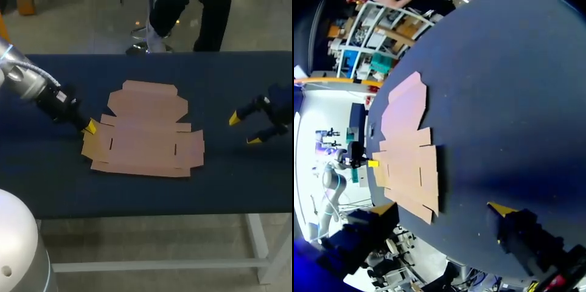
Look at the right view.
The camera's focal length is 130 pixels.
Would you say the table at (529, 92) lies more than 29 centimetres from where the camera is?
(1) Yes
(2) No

(2) No

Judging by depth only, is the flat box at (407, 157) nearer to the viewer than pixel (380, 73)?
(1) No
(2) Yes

(2) Yes

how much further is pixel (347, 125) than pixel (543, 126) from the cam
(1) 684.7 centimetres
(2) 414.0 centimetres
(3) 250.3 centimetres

(3) 250.3 centimetres

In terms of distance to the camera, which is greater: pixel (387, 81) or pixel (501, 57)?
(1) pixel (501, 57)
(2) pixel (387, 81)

(2) pixel (387, 81)

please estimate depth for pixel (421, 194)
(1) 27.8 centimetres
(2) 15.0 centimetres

(1) 27.8 centimetres

